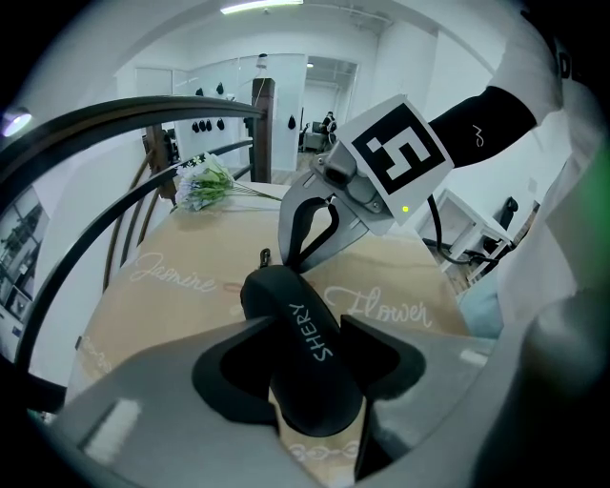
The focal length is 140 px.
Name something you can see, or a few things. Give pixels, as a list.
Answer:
- black glasses case [300, 367]

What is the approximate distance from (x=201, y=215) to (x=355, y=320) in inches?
12.72

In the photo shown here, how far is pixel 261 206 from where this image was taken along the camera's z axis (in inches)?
11.93

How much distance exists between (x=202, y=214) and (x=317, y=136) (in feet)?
15.84

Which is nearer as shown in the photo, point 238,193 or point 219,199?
point 219,199

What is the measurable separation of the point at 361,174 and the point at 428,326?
0.711 ft

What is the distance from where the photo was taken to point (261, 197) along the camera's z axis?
1.086 ft

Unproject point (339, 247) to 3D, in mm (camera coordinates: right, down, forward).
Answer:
(35, 1, 150)

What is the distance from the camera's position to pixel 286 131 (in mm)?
2401

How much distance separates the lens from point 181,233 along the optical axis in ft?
0.70

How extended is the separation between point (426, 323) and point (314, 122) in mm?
4948

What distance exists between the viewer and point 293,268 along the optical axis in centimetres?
16.6

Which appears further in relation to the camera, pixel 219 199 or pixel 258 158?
pixel 258 158

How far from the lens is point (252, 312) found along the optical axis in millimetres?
108

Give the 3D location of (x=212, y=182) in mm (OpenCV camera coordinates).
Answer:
(-207, -140, 267)

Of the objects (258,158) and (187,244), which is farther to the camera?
(258,158)

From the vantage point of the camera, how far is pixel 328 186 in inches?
5.36

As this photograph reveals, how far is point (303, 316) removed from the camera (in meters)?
0.10
